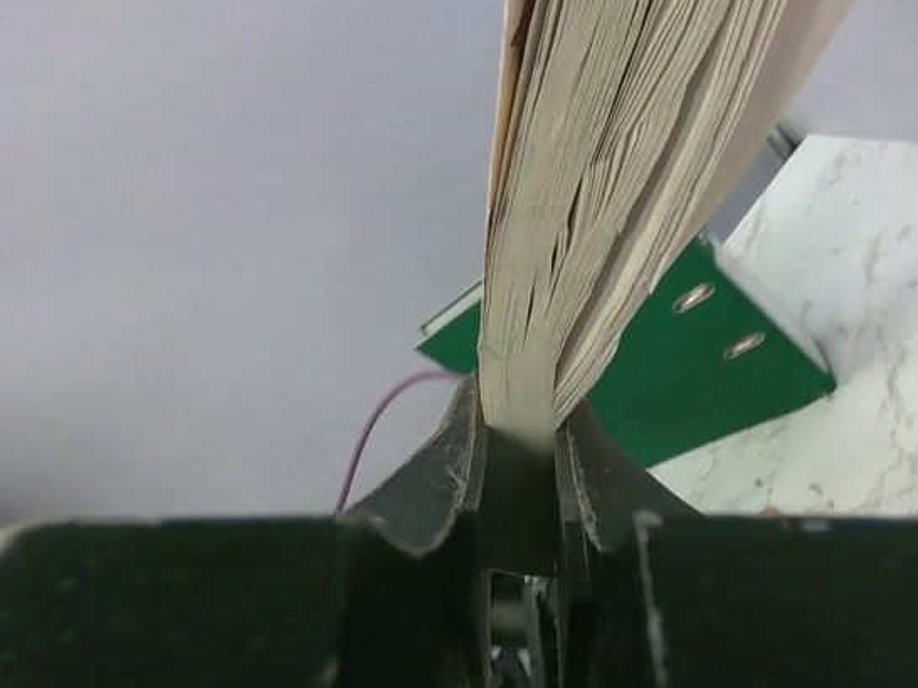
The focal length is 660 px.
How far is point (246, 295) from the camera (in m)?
0.762
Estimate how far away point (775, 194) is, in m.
0.889
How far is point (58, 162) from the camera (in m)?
0.664
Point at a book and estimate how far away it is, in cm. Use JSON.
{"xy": [670, 21], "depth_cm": 8.9}
